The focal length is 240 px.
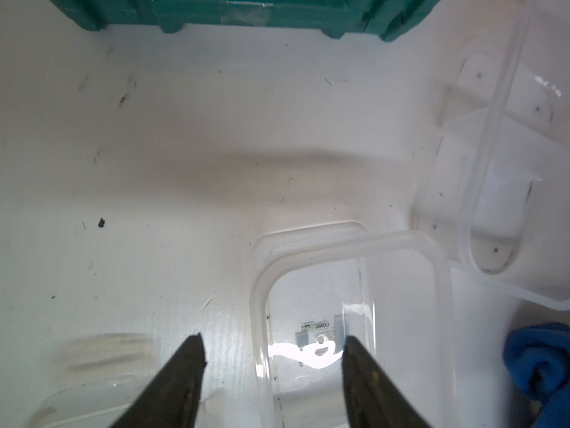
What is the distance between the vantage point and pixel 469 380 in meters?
0.244

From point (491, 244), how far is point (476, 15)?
0.198 metres

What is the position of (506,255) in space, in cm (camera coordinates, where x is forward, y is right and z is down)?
(24.6, 21.8, 3.9)

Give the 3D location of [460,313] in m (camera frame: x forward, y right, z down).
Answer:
(0.236, 0.167, 0.089)

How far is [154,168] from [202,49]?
86mm

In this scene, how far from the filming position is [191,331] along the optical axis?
17.5cm

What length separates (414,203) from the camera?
0.216 metres

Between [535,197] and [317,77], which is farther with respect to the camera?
[535,197]

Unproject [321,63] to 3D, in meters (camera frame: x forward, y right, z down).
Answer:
(0.188, 0.028, -0.110)

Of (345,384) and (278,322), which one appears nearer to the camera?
(345,384)

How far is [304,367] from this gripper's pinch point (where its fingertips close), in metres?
0.127

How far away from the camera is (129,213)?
0.159 m

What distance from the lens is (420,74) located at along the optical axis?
0.211 meters

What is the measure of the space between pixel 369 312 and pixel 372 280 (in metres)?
0.027

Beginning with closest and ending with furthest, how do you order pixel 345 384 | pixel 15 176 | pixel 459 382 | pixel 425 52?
pixel 345 384 → pixel 15 176 → pixel 425 52 → pixel 459 382

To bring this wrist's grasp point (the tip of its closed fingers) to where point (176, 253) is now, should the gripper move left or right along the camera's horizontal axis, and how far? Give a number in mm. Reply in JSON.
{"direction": "left", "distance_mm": 74}

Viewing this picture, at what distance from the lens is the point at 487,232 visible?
23.8 cm

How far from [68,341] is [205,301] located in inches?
3.65

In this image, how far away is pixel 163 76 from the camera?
161mm

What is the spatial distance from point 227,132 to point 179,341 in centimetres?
14.8

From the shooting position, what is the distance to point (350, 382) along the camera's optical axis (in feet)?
0.282

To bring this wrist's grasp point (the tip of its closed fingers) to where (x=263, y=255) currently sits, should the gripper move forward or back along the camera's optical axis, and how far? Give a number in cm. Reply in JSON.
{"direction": "forward", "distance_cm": 9.0}

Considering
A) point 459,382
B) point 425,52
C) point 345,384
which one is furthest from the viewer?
point 459,382

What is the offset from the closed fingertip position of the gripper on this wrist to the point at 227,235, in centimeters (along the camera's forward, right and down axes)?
(8.2, -3.9, -3.5)

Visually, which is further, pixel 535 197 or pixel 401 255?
pixel 535 197

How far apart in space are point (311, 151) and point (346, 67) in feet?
0.228

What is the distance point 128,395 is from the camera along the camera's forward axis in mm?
166
